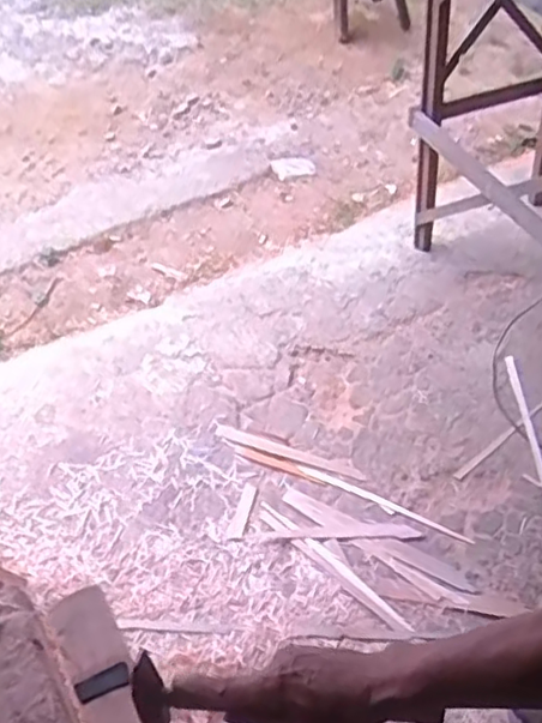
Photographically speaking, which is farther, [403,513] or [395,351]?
[395,351]

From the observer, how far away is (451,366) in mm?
1866

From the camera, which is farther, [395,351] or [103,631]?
[395,351]

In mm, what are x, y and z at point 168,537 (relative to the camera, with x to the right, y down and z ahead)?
(-215, 381, 1613)

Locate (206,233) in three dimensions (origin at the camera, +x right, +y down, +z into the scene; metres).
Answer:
(-0.168, -0.353, 2.406)

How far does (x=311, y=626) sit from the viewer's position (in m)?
1.426

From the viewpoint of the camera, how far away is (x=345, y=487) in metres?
1.652

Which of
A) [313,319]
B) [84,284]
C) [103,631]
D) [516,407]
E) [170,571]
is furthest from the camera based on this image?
[84,284]

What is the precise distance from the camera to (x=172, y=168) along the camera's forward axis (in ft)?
8.688

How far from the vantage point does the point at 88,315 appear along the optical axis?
2252 mm

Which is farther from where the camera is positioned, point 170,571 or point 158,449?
point 158,449

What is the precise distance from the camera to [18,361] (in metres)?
2.063

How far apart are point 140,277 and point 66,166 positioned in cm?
68.7

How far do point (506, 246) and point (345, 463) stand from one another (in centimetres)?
79.3

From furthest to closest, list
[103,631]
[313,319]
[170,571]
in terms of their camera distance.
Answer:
[313,319] → [170,571] → [103,631]

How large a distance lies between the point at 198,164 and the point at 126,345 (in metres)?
0.818

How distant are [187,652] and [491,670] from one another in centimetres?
107.6

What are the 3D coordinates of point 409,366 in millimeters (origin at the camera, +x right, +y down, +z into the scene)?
(349, 15, 1872)

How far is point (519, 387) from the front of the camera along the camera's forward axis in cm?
180.9

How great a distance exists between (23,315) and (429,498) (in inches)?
50.80

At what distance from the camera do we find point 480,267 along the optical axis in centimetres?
204.4

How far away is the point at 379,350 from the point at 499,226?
50.2 centimetres

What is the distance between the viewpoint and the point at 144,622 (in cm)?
147.5
